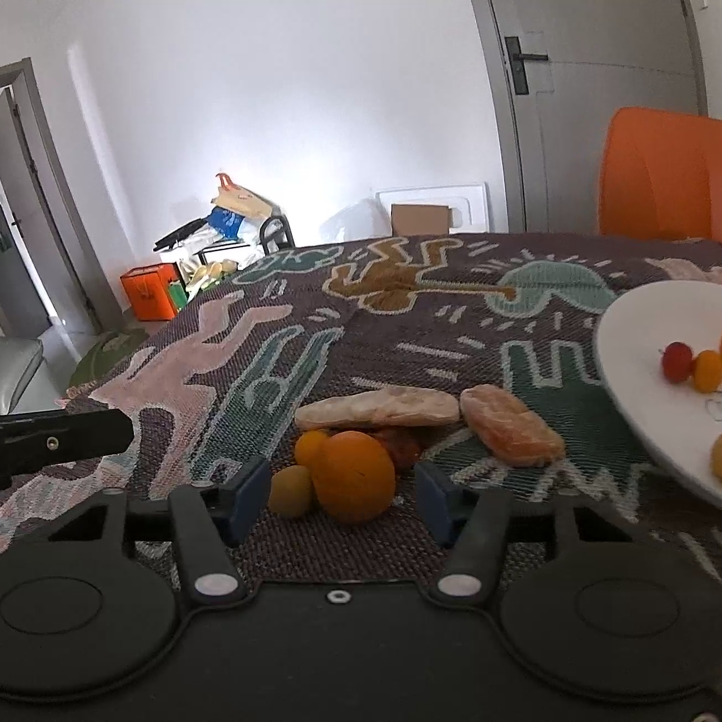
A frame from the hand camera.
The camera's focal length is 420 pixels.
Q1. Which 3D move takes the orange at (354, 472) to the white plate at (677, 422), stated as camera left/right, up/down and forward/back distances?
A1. 7.1 inches to the right, 0.6 inches up and 0.3 inches back

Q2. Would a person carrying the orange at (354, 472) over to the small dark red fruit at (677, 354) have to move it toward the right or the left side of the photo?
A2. right

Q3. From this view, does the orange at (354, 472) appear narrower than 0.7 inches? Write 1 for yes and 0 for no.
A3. 0

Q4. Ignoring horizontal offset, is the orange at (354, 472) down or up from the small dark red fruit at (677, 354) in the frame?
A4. down

